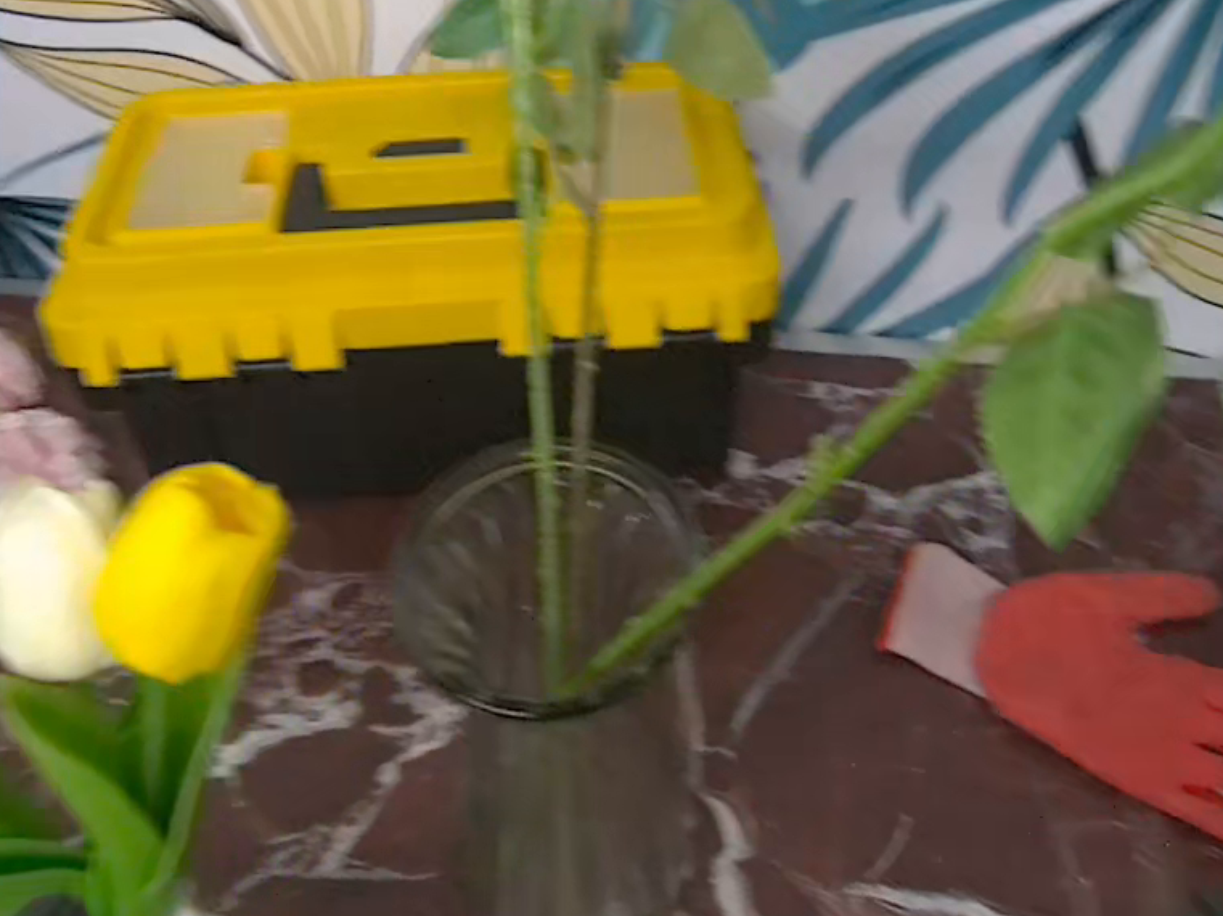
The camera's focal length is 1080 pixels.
Operator: Quick one: is the yellow tulip @ x=193, y=556 under 55 mm wide?
Robot: yep
Operator: What's the camera depth reading for the yellow tulip @ x=193, y=556?
Robot: About 226 mm.
Operator: Where along the depth axis is the red glove, counting from the camera?
Robot: Roughly 522 mm.
Operator: Measure how far the yellow tulip @ x=193, y=556 and the red glove @ x=1180, y=730 are from each other.
Robot: Best guess: 484 mm.
